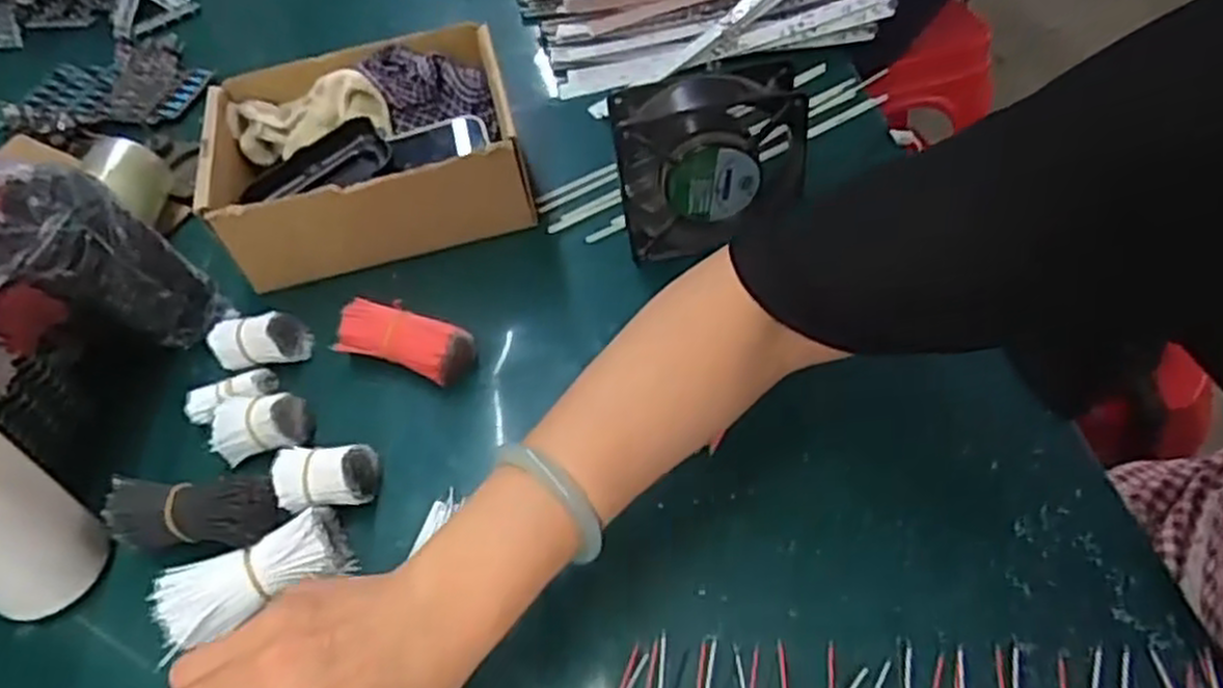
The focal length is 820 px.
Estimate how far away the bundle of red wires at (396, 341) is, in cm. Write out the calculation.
Edge pixels: (339, 318), (473, 362)
Real span ≈ 9.1 cm
Apparent span = √((473 - 339)² + (362 - 318)²) = 141 px
Depth = focal length × real span / apparent span = 820 × 9.1 / 141 = 52.9 cm
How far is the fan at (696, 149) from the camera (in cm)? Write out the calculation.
Edge pixels: (618, 169), (808, 141)
Real span ≈ 12.7 cm
Apparent span = √((808 - 618)² + (169 - 141)²) = 192 px
Depth = focal length × real span / apparent span = 820 × 12.7 / 192 = 54.2 cm
